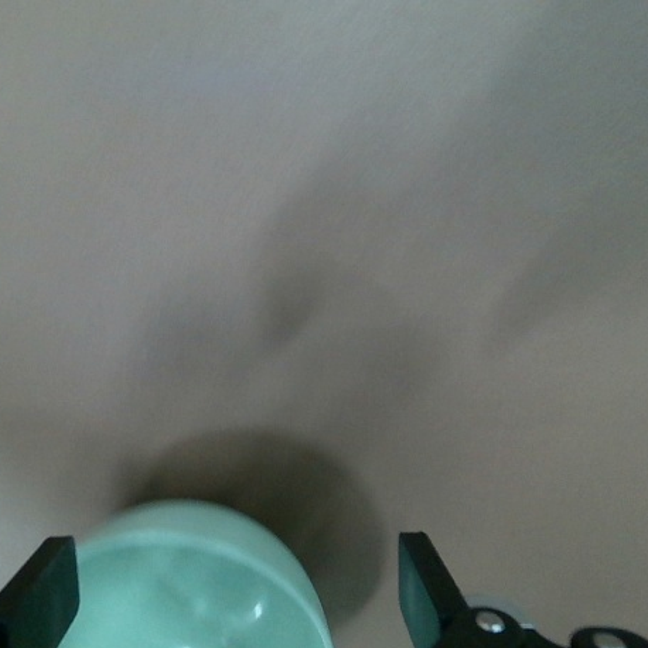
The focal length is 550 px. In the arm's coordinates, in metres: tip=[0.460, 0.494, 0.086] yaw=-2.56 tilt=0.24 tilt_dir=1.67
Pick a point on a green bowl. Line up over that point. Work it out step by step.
Green bowl: pixel (195, 594)
Spot straight below the gripper: (271, 412)
Gap right in the picture ≈ -0.032 m
Gap up in the picture ≈ -0.078 m
Picture right, in the arm's axes = (cos(yaw), sin(yaw)) = (cos(-2.56), sin(-2.56)) = (-0.836, -0.549)
Picture up, in the arm's axes = (-sin(yaw), cos(yaw)) = (0.549, -0.836)
Move = gap right × picture right + gap up × picture up = -0.032 × (-0.836, -0.549) + (-0.078) × (0.549, -0.836) = (-0.016, 0.083) m
New position = tip + move = (0.460, 0.494) + (-0.016, 0.083) = (0.444, 0.577) m
Distance to move = √((-0.016)² + 0.083²) = 0.085 m
Lined up to begin with (within 0.02 m)? 0.085 ≥ 0.02, so no
